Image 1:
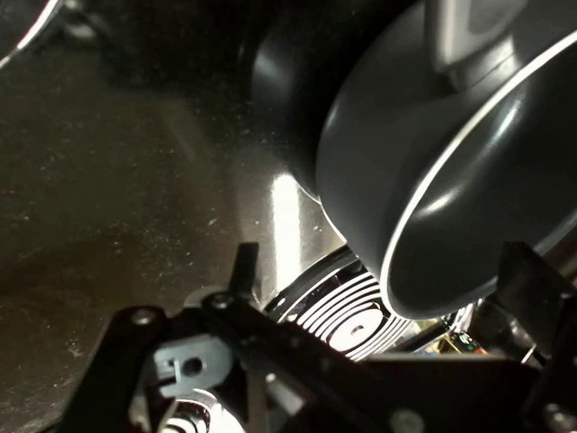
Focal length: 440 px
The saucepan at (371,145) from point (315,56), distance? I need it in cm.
~5.7 cm.

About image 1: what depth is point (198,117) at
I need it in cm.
~20.6 cm.

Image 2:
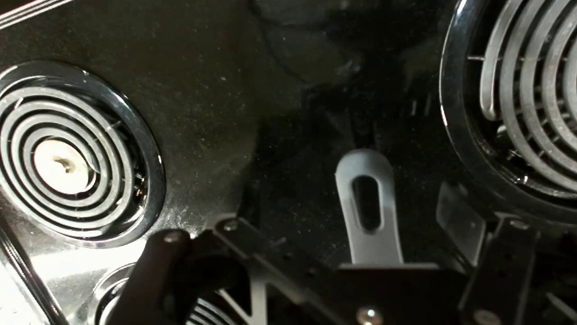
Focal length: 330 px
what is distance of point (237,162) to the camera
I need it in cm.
~28.3 cm.

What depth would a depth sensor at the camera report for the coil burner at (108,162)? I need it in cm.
~29.6 cm.

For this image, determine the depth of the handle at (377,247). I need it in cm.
~17.9 cm.

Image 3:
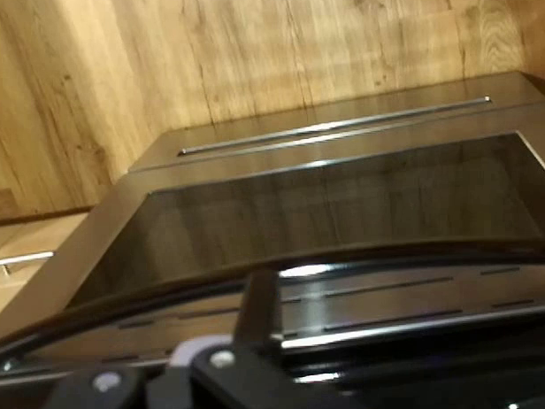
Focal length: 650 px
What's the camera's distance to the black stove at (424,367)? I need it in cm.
~53.5 cm.

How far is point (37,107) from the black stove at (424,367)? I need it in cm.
~114.5 cm.

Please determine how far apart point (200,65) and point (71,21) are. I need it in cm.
~26.4 cm.

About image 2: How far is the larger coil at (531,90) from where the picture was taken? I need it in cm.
~21.2 cm.

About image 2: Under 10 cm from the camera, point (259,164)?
Nope.

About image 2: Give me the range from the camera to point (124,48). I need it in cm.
~26.4 cm.

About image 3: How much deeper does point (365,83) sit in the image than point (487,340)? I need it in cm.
~78.2 cm.

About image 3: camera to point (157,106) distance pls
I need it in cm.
~140.3 cm.

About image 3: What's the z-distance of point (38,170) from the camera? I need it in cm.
~149.5 cm.

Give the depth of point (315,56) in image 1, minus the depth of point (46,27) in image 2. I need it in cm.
-5.5 cm.

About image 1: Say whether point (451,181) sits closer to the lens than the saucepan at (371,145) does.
Nope.

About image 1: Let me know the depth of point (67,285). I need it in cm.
~23.3 cm.

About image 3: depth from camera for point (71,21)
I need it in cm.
~135.6 cm.

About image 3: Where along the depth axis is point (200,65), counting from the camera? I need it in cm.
~135.7 cm.

